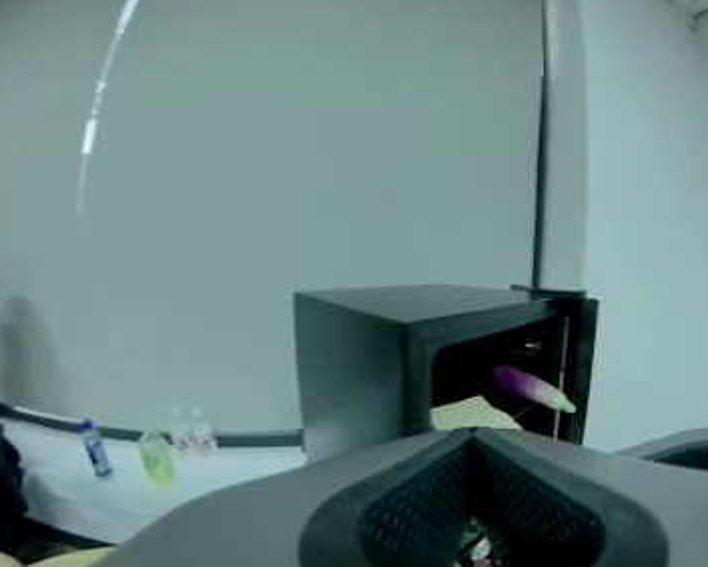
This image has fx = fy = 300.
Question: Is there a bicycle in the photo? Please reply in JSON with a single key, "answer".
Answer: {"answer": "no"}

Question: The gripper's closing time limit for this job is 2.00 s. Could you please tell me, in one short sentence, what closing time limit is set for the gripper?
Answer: The gripper's closing time limit is 2.00 s.

Question: How far does the fridge seen at 400,355 sit from the surface at 542,275? (in millimeters) Format: JSON
Answer: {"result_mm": 1030}

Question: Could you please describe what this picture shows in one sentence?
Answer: A gripper is in front of a dark, box-shaped appliance with its door open and a purple and pale green object at the opening, while some bottles stand to the left by a plain wall or board.

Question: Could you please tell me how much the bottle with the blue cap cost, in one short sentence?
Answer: I'm sorry, but the photo doesn't show what it cost.

